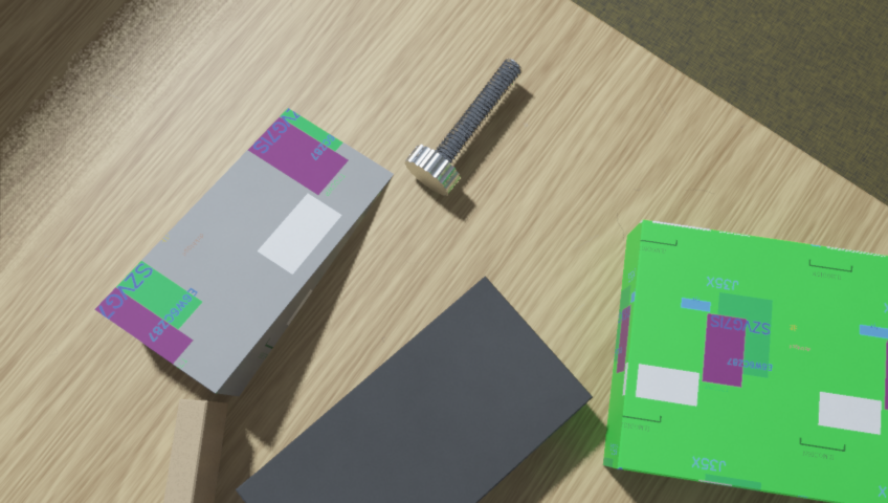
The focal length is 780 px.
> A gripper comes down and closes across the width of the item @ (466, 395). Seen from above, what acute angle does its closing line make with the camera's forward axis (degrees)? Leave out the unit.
41
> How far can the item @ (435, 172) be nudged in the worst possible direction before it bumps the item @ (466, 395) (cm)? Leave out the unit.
4.9
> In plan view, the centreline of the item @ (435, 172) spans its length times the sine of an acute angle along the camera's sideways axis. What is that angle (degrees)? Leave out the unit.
36
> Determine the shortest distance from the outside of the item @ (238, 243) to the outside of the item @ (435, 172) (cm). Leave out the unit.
1.0
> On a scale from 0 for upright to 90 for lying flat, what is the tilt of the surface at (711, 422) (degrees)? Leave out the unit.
90
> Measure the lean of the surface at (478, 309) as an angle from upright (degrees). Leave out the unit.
90
